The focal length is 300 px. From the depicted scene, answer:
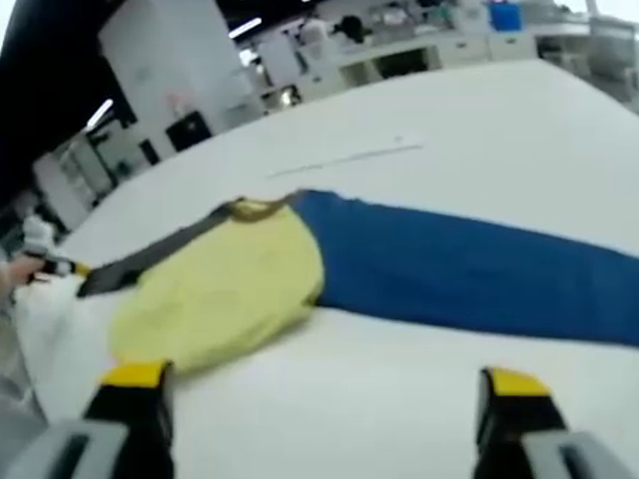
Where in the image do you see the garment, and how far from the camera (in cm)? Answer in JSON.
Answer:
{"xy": [406, 274], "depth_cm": 24.5}

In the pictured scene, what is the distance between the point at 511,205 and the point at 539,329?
0.148 meters

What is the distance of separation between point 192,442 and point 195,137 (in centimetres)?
276.9

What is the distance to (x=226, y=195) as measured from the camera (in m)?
0.572

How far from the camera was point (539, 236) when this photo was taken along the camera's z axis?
0.696 ft

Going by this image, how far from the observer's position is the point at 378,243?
290mm

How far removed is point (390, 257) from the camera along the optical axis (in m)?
0.267

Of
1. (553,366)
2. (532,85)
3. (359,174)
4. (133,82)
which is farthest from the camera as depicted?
(133,82)

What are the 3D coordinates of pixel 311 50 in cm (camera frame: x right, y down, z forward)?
(-6.6, -157.5, 210.6)

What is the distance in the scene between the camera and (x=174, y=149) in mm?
2602

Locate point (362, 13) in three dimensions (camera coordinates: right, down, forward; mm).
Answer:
(903, -4729, 4838)

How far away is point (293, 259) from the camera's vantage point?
318mm

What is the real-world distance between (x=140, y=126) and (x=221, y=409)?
3503mm

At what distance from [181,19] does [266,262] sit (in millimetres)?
3184

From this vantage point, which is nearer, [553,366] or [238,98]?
[553,366]

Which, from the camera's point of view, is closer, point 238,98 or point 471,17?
point 471,17

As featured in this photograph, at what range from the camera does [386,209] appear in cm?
32.8

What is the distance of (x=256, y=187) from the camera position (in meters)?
0.546
